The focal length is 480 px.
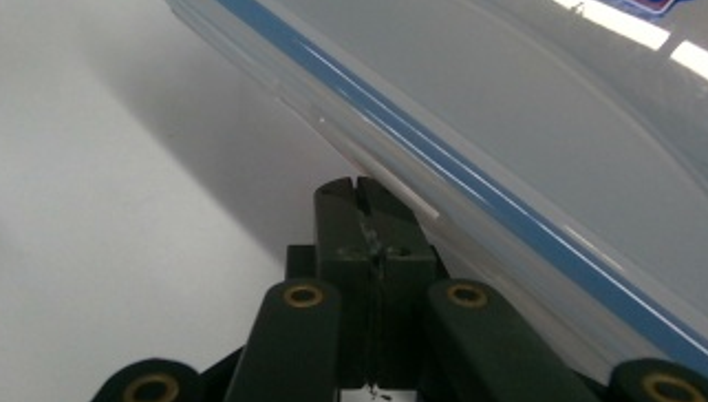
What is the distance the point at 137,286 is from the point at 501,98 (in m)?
0.123

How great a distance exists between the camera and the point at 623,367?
6.4cm

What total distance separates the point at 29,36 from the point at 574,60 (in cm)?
19.4

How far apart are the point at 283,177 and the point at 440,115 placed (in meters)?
0.053

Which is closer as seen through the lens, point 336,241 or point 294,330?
point 294,330

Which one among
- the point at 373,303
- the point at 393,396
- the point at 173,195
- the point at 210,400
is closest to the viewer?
the point at 210,400

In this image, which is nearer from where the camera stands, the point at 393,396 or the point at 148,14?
the point at 393,396

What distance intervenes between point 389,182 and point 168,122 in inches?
3.50

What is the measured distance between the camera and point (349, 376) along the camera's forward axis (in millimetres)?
82

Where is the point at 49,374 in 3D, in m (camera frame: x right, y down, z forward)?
(-0.080, 0.045, 0.119)

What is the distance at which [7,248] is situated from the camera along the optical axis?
13.3 cm

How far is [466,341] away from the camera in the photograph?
0.065 metres

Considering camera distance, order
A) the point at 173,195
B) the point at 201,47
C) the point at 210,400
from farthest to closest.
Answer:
the point at 201,47
the point at 173,195
the point at 210,400

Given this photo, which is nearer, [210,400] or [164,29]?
[210,400]

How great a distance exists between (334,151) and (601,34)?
0.305 ft

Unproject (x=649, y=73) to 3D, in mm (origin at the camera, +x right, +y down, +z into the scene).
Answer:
(87, -38, 148)

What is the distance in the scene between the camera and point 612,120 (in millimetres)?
145

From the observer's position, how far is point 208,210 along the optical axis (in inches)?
5.54

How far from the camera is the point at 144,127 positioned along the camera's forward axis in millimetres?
153

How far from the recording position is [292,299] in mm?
74

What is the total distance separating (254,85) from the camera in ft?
0.531

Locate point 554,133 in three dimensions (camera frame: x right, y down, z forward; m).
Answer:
(0.058, -0.020, 0.145)

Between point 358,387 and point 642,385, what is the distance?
42mm
